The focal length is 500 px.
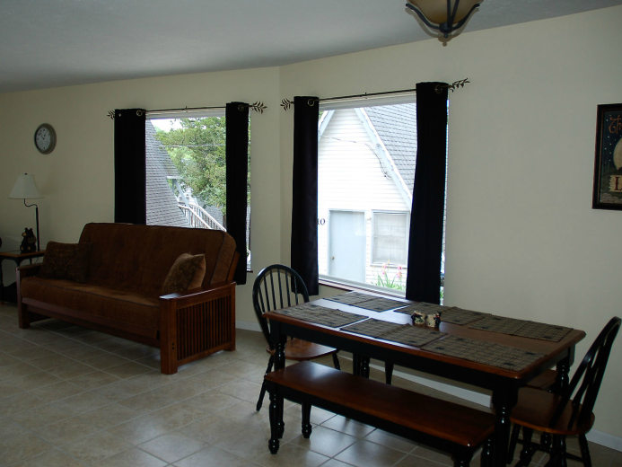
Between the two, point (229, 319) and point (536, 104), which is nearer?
point (536, 104)

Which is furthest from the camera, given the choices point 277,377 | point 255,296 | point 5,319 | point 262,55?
point 5,319

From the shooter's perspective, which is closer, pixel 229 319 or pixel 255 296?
pixel 255 296

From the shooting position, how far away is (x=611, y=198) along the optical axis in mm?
2889

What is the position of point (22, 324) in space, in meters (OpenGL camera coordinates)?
(-2.79, -0.88, -4.75)

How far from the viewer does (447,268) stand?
3.62 metres

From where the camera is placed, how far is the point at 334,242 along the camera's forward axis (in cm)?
447

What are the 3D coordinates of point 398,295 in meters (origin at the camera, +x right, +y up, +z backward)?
(0.70, -0.50, -4.00)

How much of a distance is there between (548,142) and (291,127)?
7.26ft

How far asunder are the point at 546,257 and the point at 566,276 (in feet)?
0.53

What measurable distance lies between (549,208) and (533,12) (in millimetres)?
1168

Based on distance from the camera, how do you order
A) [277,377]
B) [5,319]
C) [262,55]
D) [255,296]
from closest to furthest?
[277,377] → [255,296] → [262,55] → [5,319]

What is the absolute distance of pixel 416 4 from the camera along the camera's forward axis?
6.27ft

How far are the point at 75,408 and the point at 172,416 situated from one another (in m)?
0.65

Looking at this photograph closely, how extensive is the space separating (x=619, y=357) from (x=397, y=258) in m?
1.65

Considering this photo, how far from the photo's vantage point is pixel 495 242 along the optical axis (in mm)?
3379

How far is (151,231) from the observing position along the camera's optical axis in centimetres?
462

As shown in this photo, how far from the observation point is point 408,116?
392 centimetres

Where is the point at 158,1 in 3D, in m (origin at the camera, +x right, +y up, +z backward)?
(-0.89, 1.35, -2.87)

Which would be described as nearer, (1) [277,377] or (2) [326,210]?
(1) [277,377]

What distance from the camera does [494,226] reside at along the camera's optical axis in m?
3.38

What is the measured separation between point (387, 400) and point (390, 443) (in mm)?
642

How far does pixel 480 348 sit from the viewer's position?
2.19 m
